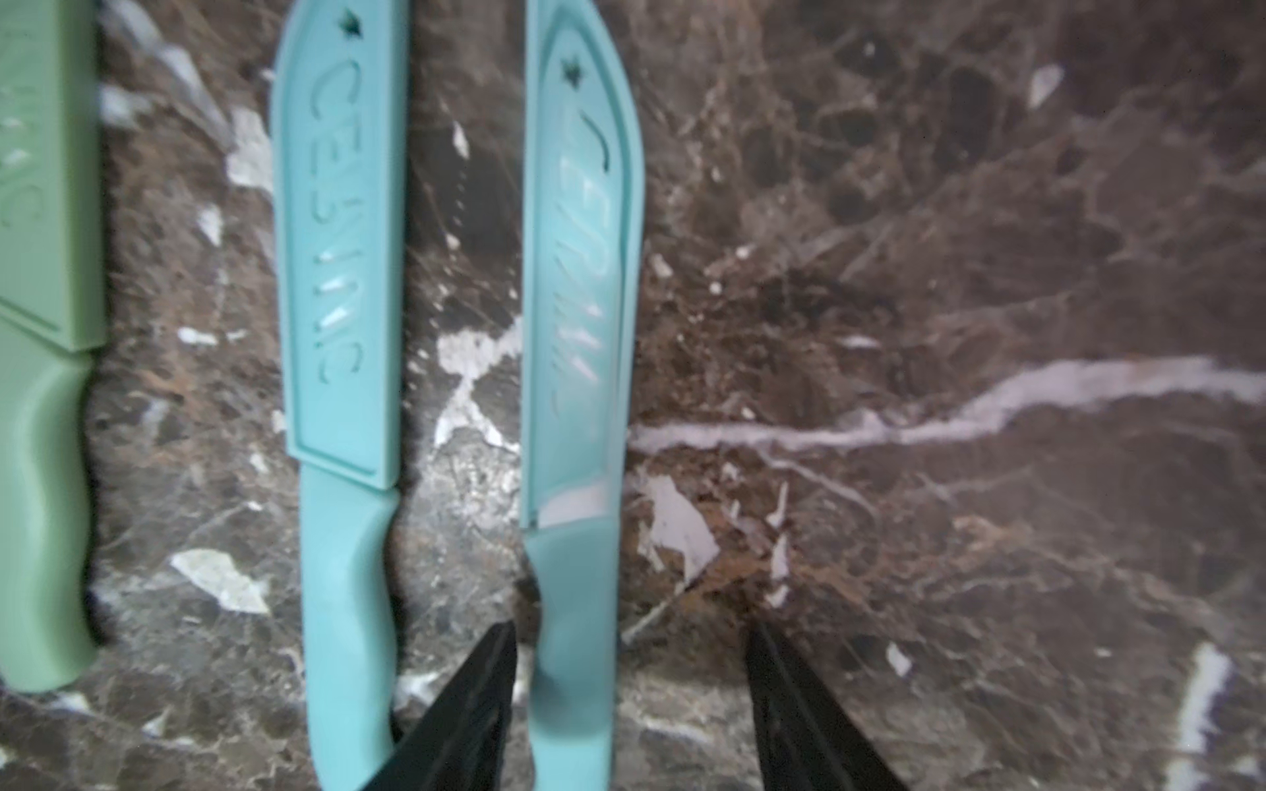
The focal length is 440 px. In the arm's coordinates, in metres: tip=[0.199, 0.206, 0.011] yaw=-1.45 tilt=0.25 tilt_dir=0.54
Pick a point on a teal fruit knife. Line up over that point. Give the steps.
Teal fruit knife: at (582, 155)
Going straight down, the gripper lands at: (632, 635)
Gap right in the picture ~ -0.008 m
Gap up in the picture ~ 0.091 m
Picture right, in the arm's axes = (cos(yaw), sin(yaw)) = (cos(-1.45), sin(-1.45)) = (0.121, -0.993)
Picture up, in the arm's axes = (-sin(yaw), cos(yaw)) = (0.993, 0.121)
Move = gap right * picture right + gap up * picture up = -0.008 * (0.121, -0.993) + 0.091 * (0.993, 0.121) = (0.089, 0.019) m
New position = tip + move = (0.199, 0.206) + (0.089, 0.019) = (0.288, 0.225) m
Distance to move = sqrt(0.089**2 + 0.019**2) = 0.091 m
Lined up already (within 0.02 m)? 0.091 >= 0.02, so no
